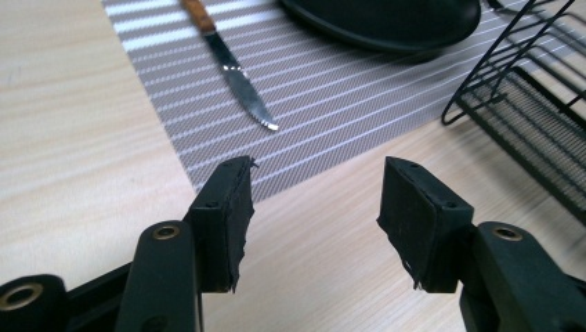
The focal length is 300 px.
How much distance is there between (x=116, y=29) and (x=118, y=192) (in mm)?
142

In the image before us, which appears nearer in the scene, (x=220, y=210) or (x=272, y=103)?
(x=220, y=210)

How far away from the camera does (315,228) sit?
0.571ft

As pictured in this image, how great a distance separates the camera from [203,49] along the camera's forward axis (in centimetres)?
23.4

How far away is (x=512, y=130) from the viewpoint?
238mm

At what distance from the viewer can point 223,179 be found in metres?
0.089

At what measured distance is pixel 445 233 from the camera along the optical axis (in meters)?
0.074

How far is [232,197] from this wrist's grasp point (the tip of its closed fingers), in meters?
0.041

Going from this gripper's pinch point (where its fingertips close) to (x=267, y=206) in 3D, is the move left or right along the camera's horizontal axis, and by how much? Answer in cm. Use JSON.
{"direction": "left", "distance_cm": 2.5}

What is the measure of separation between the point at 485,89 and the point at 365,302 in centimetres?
21.4

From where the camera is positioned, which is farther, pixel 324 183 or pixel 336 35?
pixel 336 35

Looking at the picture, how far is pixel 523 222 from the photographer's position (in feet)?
0.648

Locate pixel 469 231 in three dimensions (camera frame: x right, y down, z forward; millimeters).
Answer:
(43, 16, 73)

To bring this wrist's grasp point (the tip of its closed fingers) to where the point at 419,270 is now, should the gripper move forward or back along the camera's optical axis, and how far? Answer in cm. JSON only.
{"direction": "back", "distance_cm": 3.3}

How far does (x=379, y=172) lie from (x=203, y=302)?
0.429 feet

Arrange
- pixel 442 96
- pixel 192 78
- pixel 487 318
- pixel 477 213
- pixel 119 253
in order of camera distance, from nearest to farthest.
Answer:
pixel 487 318 < pixel 119 253 < pixel 477 213 < pixel 192 78 < pixel 442 96

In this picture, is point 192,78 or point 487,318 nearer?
point 487,318

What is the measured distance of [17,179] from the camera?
16.3 centimetres

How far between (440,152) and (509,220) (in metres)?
0.062

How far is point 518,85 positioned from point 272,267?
9.95 inches

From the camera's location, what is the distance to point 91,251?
15.0 centimetres

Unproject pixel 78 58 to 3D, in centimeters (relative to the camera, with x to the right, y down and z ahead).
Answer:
(-15.3, -7.7, 21.2)

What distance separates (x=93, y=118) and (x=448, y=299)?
0.238m

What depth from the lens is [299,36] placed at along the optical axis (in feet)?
0.849

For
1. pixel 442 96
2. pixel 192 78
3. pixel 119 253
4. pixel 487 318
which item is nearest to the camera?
pixel 487 318

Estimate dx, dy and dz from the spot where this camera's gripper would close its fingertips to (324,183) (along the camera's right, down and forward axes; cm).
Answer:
(1.0, 0.3, 7.6)

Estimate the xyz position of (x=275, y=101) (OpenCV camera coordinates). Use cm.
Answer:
(-1.3, -4.7, 21.8)
